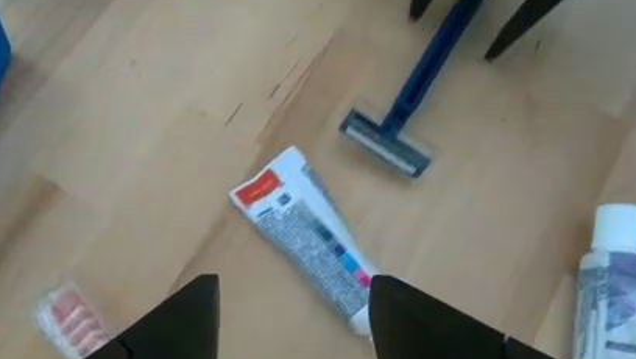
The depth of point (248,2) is 26 cm.
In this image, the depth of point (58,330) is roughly 18 cm.
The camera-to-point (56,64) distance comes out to 24 cm.
